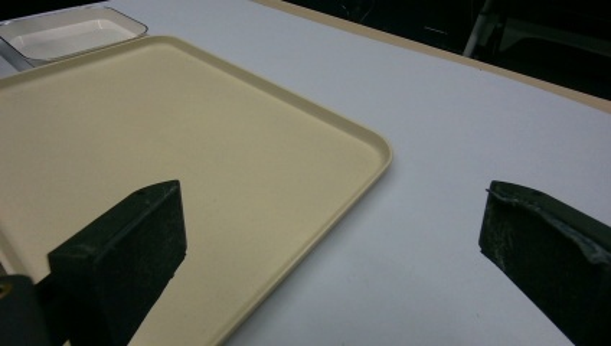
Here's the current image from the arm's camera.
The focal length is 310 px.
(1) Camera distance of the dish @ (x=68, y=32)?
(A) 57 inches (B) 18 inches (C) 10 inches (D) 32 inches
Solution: B
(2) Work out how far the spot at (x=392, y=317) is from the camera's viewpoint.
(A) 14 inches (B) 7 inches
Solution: B
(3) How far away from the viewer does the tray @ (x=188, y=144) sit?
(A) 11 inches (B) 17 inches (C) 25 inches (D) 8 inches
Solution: A
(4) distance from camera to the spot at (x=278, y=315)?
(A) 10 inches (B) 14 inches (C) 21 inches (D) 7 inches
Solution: D
